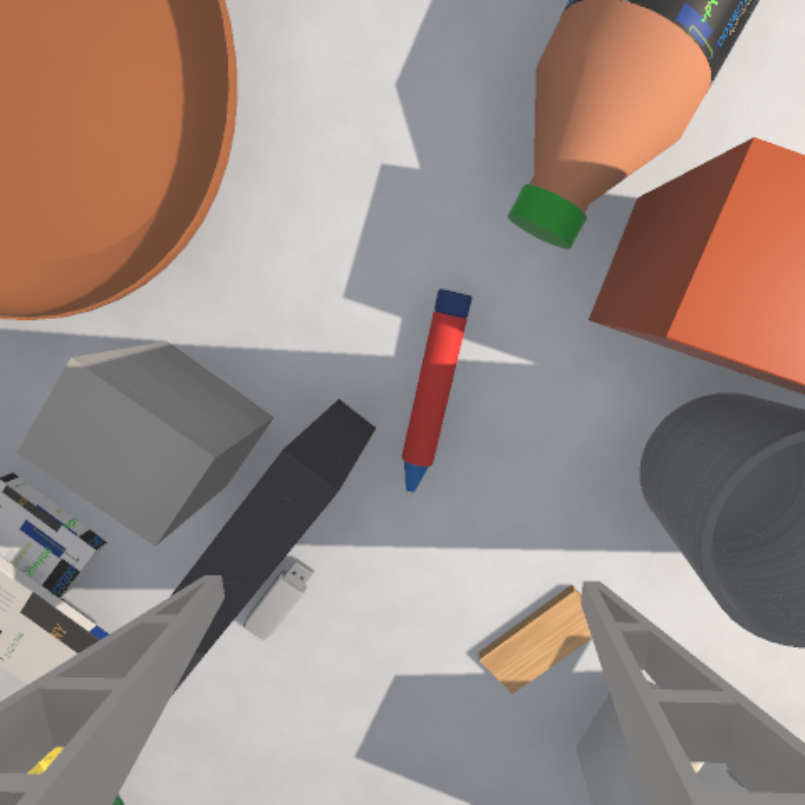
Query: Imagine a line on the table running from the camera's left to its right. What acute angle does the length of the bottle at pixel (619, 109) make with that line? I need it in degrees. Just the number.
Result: 64
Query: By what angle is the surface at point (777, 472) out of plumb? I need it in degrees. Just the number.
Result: 90
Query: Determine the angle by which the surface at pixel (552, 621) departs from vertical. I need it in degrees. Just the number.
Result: 89
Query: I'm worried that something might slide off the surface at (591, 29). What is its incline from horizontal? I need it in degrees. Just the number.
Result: 38
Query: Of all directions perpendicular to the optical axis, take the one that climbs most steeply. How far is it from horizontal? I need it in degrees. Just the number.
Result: 14
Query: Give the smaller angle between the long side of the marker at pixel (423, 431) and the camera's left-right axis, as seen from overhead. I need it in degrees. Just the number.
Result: 78
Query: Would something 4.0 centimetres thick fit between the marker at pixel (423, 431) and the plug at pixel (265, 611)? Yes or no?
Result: yes
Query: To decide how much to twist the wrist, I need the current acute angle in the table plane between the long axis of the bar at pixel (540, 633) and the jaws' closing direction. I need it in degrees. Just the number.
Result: 42
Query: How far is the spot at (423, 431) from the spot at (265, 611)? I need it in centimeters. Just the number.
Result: 14.1
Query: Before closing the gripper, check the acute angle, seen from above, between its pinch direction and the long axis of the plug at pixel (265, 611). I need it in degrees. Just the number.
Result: 53
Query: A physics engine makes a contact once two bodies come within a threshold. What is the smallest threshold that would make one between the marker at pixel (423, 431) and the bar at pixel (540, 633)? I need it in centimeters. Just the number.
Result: 9.9
